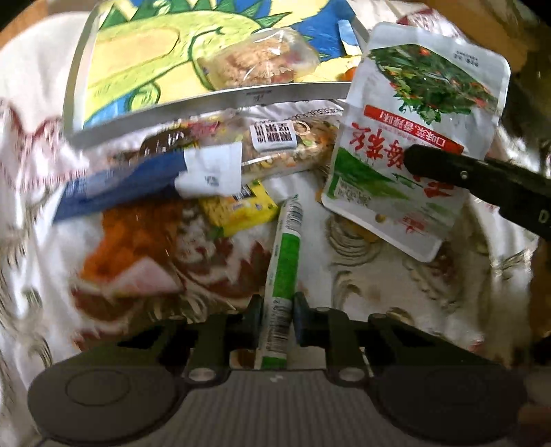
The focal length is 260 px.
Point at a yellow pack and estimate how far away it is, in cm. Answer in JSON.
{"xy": [238, 208], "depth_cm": 17.6}
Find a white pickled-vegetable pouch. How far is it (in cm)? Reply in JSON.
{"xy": [415, 134], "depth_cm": 12.9}
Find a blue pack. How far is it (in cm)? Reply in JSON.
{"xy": [121, 187], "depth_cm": 14.7}
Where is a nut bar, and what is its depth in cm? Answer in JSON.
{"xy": [276, 144], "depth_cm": 16.8}
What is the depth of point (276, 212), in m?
0.186
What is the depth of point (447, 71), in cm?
10.4
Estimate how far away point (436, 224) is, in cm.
14.4
